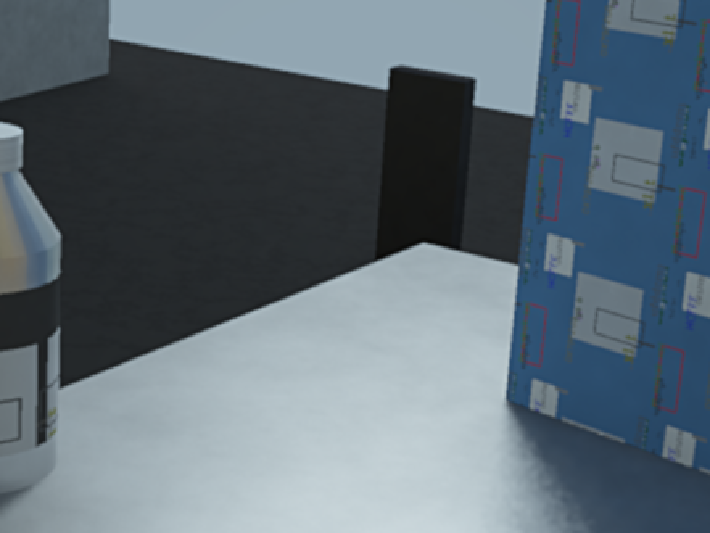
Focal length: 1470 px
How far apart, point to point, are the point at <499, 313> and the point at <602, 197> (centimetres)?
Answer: 18.5
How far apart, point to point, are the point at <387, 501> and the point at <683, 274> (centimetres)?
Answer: 15.5
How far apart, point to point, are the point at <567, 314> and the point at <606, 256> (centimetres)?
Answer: 3.5
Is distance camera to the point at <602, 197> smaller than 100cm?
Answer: Yes.
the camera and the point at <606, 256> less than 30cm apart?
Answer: No.
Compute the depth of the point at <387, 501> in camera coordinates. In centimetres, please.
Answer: 57.6
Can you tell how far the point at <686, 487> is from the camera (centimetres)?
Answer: 60.6
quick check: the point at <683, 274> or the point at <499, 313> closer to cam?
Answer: point at <683, 274>
